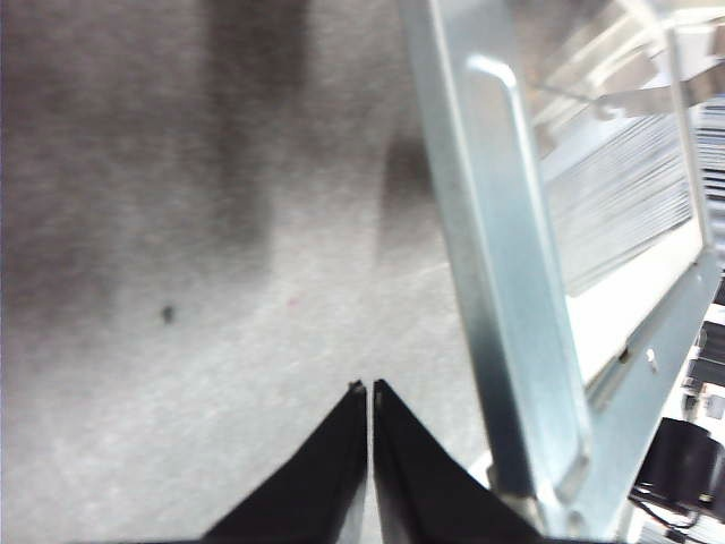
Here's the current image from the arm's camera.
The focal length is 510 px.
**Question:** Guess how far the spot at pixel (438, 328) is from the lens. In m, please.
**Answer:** The depth is 0.249 m.

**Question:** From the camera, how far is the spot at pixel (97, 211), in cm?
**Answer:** That's 11.0 cm.

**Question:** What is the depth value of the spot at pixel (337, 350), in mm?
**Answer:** That's 188 mm.

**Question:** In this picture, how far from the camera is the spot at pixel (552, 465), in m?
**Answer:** Estimated at 0.152 m.

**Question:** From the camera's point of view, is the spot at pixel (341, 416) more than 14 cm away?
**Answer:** no

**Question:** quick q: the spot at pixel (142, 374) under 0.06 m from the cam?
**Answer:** no

